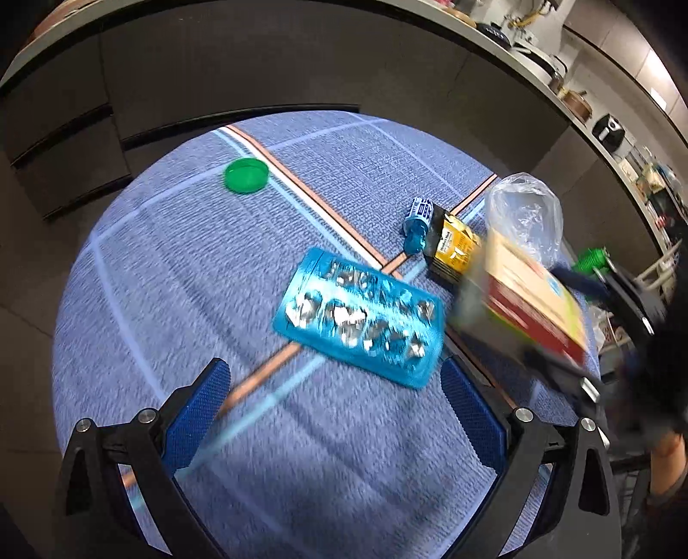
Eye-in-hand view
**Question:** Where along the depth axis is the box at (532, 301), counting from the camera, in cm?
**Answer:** ~13 centimetres

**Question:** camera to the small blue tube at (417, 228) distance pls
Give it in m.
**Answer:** ~0.19 metres

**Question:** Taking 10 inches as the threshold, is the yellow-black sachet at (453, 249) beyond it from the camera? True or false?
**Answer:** False

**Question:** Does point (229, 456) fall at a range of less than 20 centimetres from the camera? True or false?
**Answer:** True

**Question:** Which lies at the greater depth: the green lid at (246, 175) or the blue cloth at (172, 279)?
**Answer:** The green lid

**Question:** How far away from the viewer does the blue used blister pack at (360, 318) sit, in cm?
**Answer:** ~15 centimetres

